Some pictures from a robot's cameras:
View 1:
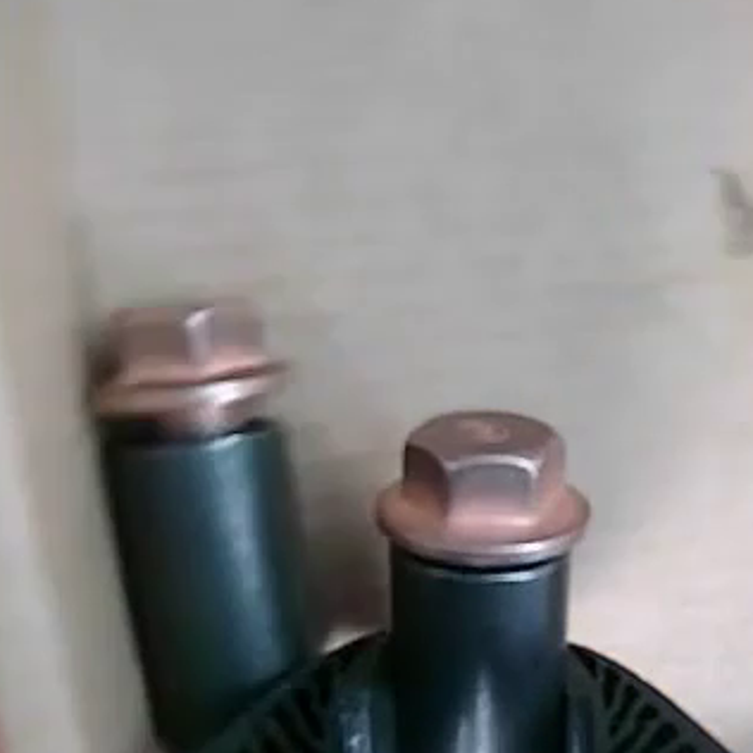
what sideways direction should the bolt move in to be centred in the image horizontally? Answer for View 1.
right
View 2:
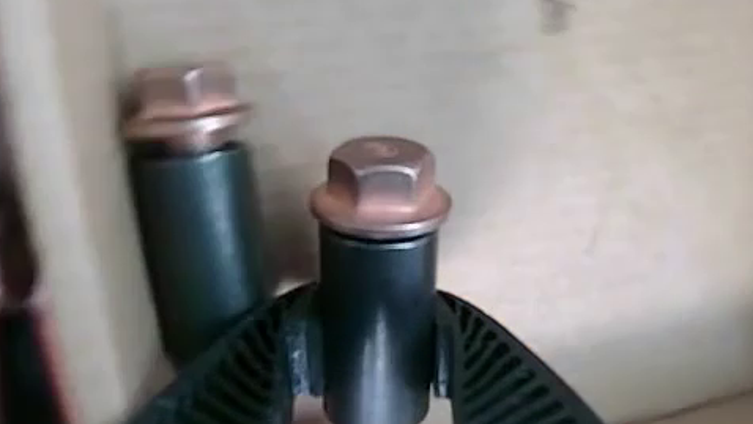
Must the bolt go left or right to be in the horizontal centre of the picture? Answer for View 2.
right
